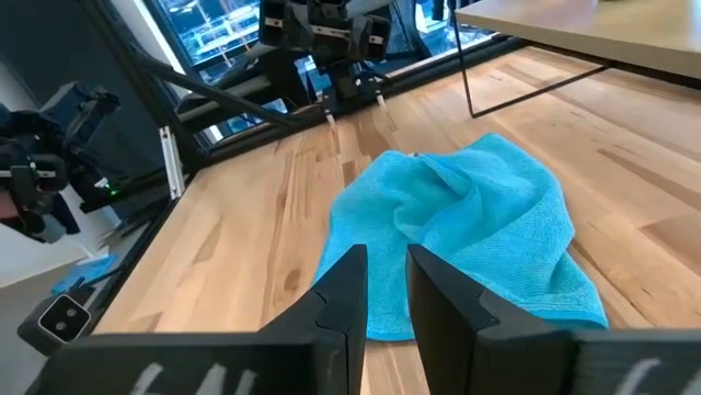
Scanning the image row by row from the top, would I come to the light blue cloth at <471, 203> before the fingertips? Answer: yes
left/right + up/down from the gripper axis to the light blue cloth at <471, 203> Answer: 86 millimeters right, 54 millimeters down
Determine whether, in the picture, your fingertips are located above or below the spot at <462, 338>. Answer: above
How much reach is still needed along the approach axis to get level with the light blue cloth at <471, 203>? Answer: 184 millimeters
